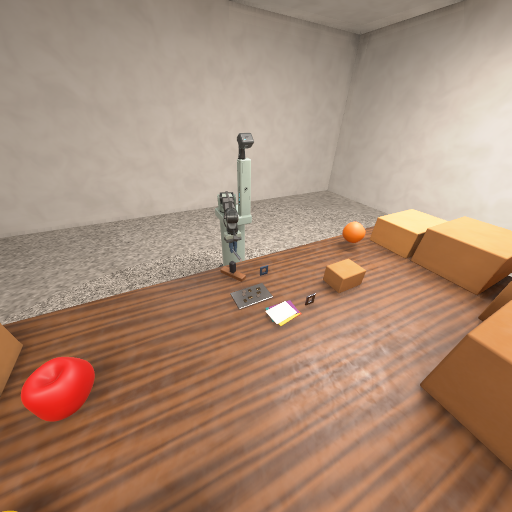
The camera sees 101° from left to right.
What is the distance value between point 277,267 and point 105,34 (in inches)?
152.07

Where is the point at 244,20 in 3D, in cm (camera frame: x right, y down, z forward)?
(-18.1, -370.3, 327.6)

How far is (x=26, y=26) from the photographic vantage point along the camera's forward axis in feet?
7.982

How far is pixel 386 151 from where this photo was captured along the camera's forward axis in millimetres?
4261

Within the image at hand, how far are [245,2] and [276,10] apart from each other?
0.542 metres

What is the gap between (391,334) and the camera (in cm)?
104.2

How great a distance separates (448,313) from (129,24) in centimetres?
466.8

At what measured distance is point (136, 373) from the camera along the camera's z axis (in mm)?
855

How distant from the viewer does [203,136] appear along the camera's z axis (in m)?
3.830

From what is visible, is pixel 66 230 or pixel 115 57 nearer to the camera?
pixel 115 57

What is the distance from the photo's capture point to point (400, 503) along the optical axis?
0.583 metres

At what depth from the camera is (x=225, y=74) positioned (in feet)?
11.525

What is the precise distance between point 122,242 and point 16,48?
98.61 inches

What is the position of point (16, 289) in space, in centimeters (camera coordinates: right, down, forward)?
(-269.7, 37.7, 234.6)

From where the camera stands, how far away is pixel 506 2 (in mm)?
2600

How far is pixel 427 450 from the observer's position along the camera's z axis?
0.678 m

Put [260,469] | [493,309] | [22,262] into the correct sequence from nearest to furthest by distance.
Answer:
[260,469] < [493,309] < [22,262]

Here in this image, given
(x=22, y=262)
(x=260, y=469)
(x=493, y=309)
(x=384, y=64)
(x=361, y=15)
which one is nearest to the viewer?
(x=260, y=469)

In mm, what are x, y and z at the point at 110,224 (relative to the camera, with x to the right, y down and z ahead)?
(-2624, -568, 3757)

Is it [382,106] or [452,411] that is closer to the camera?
[452,411]

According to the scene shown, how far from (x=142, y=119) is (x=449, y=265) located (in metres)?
4.281

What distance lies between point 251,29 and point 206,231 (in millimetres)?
3342

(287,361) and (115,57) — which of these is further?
(115,57)
